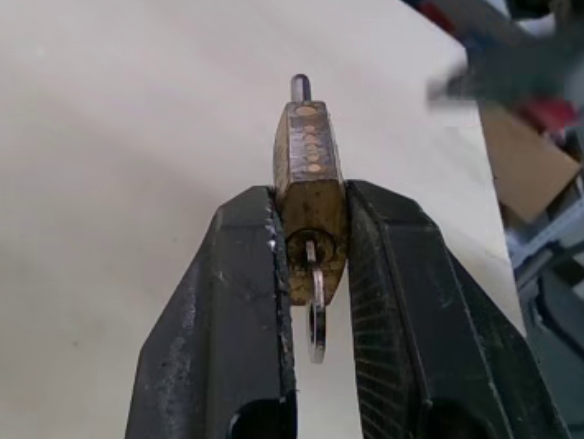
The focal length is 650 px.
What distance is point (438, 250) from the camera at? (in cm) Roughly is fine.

8 centimeters.

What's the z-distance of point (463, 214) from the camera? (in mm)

It's 403 millimeters away.

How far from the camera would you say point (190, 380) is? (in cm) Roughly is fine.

Close to 6 centimeters.

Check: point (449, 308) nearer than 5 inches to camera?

yes

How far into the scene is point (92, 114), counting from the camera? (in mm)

Roughly 254 millimeters from the viewpoint.

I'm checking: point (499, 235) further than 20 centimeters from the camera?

yes

